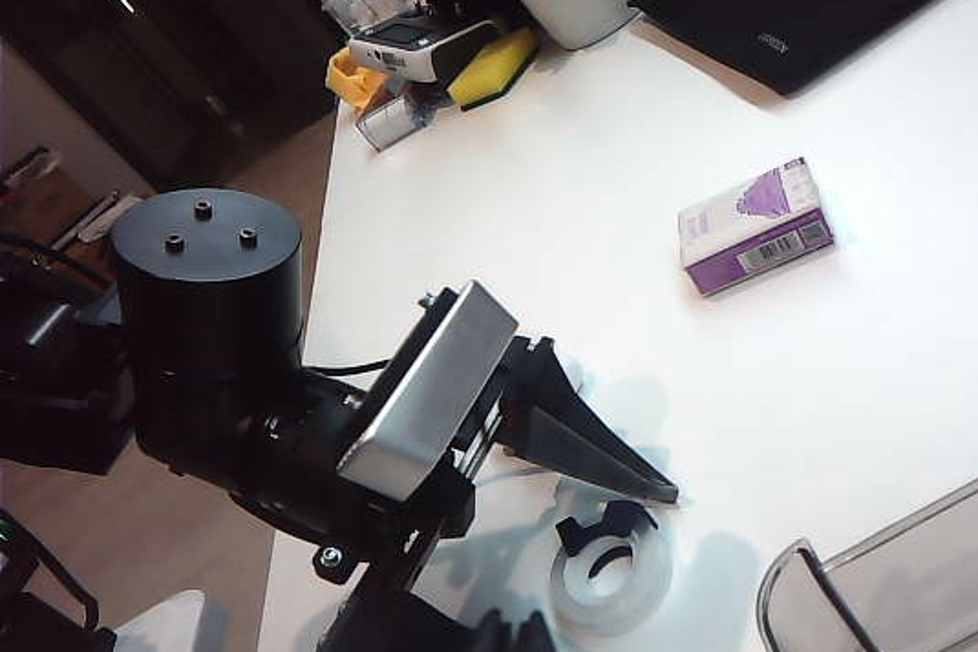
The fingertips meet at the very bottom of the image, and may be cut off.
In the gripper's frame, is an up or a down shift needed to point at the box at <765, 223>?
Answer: It's down in the gripper's frame.
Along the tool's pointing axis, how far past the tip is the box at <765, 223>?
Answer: Approximately 0.312m.
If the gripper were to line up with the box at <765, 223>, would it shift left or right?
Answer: I'm going with right.
